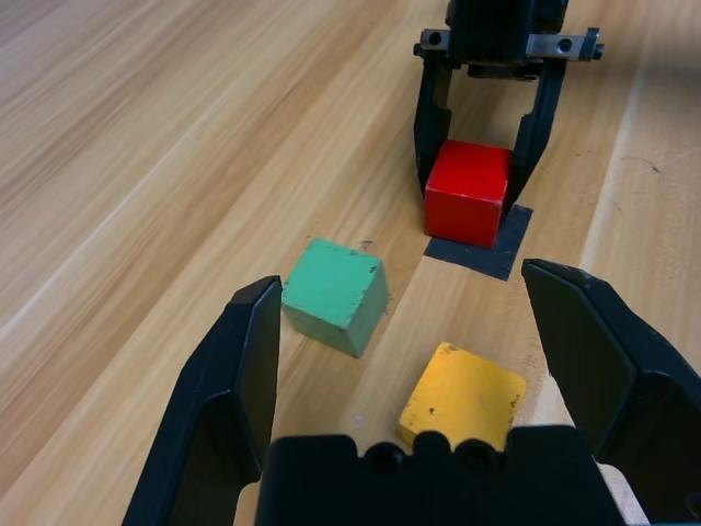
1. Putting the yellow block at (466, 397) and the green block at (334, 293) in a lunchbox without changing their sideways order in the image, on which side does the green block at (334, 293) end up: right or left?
Left.
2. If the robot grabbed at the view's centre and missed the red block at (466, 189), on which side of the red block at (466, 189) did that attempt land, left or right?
Left.
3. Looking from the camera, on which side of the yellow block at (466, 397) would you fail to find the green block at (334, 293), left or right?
Right.
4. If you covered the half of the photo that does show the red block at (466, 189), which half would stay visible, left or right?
Left.
